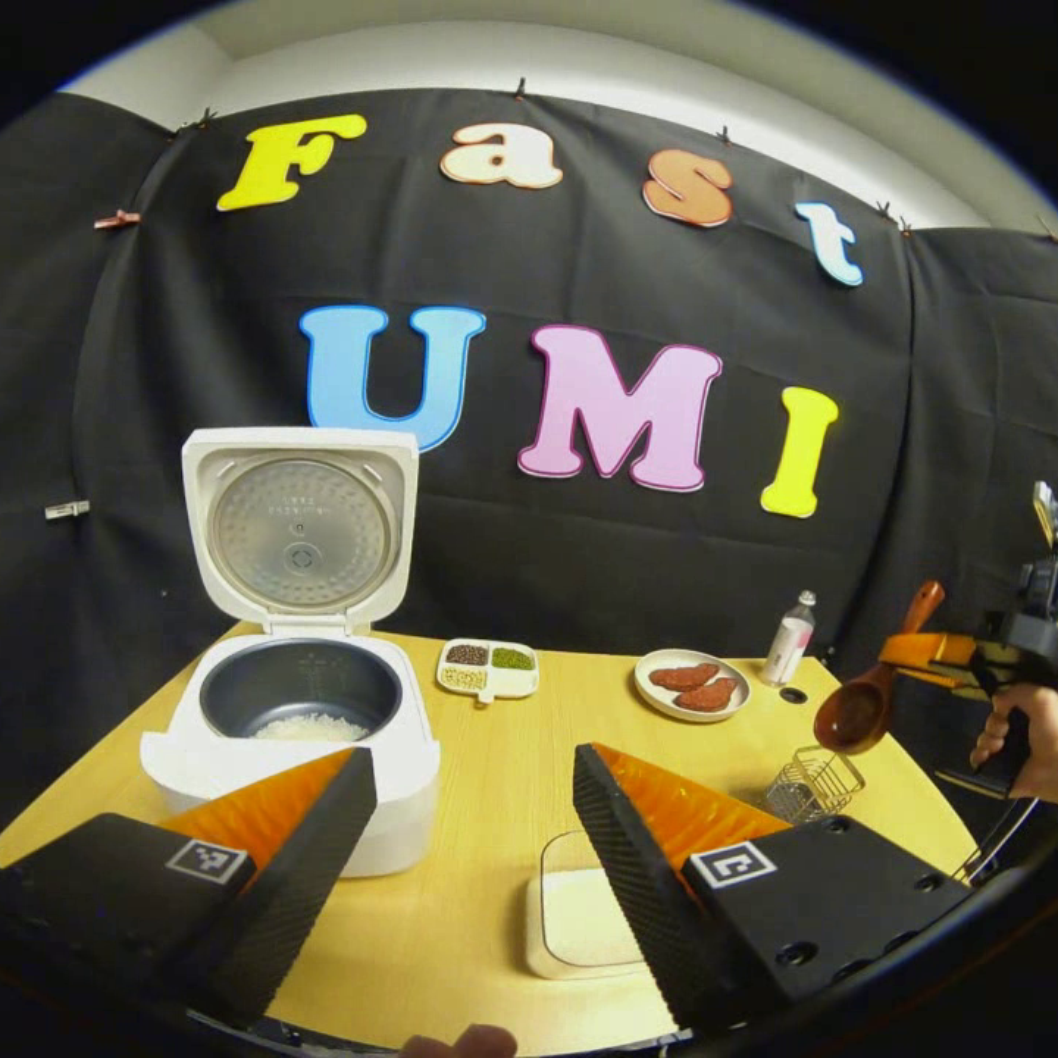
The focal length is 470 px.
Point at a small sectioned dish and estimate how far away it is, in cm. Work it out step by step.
Location: (485, 666)
Edges: (437, 670), (539, 676)
Apparent span = √((539 - 437)² + (676 - 670)²) = 102 px
Actual span ≈ 16.2 cm
Distance = focal length · actual span / apparent span = 470 · 16.2 / 102 = 74.6 cm
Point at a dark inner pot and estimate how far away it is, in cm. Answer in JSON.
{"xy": [296, 678], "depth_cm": 50.1}
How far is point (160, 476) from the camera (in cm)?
77.6
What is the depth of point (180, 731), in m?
0.319
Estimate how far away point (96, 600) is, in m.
0.776
